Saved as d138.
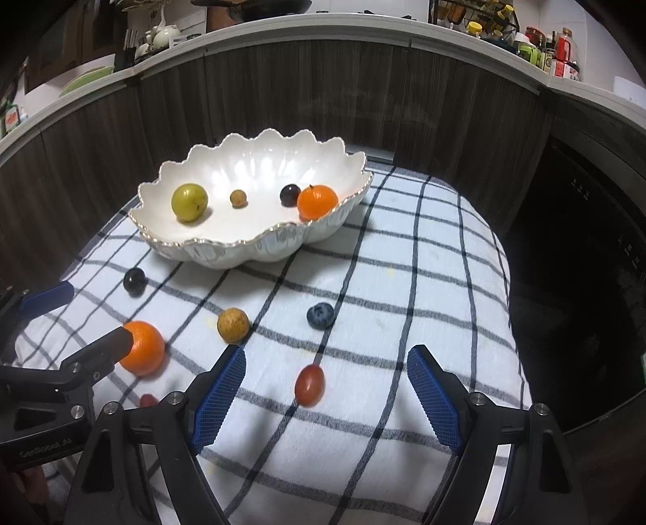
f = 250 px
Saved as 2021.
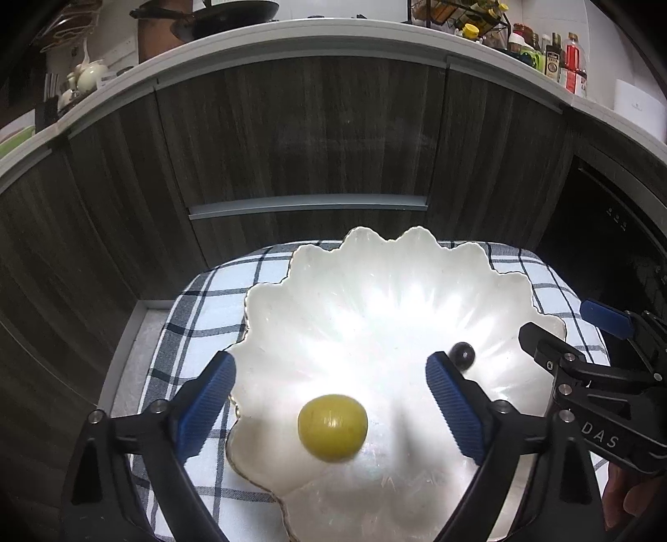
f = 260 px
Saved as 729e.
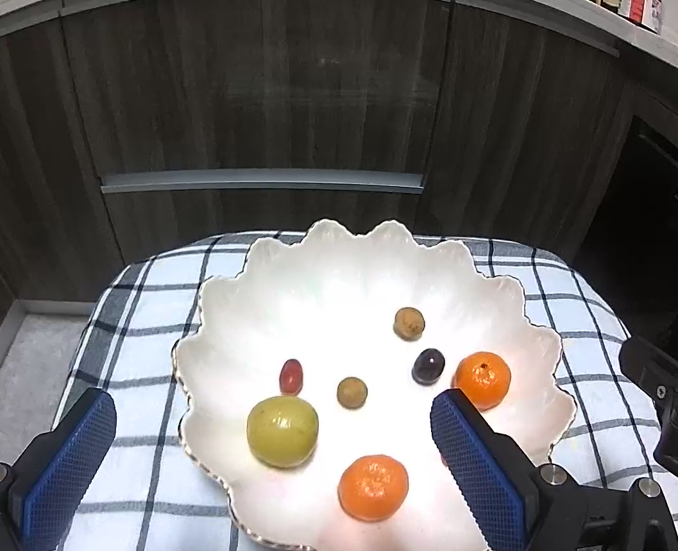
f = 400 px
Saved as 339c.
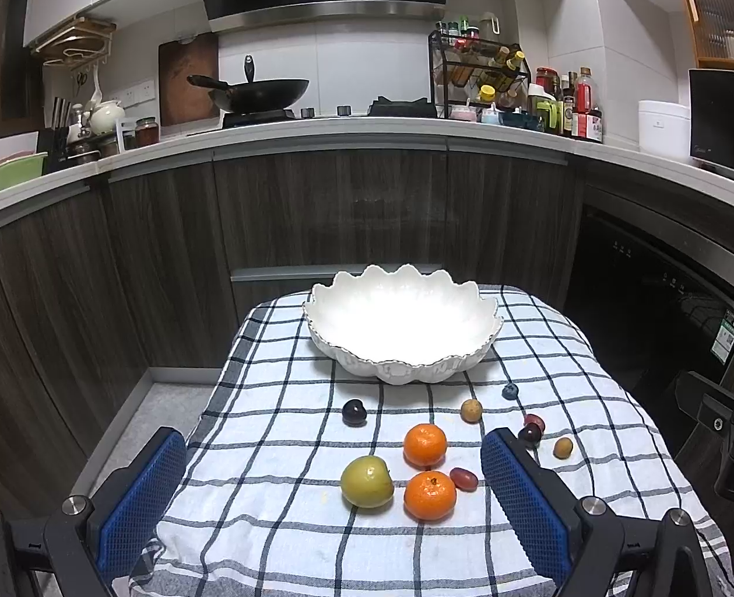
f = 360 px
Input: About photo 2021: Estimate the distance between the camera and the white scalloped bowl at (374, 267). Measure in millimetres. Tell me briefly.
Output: Around 252 millimeters.
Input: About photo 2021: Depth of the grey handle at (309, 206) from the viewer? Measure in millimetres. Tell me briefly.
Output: About 557 millimeters from the camera.
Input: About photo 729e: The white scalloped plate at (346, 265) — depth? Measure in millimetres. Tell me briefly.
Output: It's roughly 355 millimeters from the lens.
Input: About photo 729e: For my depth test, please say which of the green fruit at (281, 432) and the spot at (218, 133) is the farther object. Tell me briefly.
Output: The spot at (218, 133) is deeper.
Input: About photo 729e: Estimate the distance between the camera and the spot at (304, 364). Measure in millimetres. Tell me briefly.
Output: Maybe 316 millimeters.
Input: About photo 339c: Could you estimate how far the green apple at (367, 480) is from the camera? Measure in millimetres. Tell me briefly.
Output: The green apple at (367, 480) sits about 272 millimeters away.
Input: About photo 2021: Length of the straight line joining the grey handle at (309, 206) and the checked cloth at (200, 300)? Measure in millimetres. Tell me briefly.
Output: ~361 millimeters
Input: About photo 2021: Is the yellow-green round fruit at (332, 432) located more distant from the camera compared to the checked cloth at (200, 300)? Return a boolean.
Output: false
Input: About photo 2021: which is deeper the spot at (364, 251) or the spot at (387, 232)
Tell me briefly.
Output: The farther one is the spot at (387, 232).
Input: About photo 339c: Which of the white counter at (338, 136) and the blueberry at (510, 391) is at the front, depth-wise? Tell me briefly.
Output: It looks like the blueberry is nearer.
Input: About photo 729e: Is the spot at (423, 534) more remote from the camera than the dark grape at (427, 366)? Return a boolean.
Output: false
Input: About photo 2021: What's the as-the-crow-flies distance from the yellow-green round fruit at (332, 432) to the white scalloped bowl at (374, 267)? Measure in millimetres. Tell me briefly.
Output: Close to 162 millimeters.
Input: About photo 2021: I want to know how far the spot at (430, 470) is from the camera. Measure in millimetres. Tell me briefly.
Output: About 147 millimeters.
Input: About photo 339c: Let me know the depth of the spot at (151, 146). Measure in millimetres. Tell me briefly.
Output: 752 millimeters from the camera.
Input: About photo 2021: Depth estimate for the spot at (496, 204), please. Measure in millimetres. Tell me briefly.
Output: The spot at (496, 204) sits about 547 millimeters away.
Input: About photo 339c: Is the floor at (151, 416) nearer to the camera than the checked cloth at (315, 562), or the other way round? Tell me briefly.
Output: The closer one is the checked cloth.
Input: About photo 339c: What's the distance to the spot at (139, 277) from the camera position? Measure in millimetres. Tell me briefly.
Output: That's 935 millimeters.
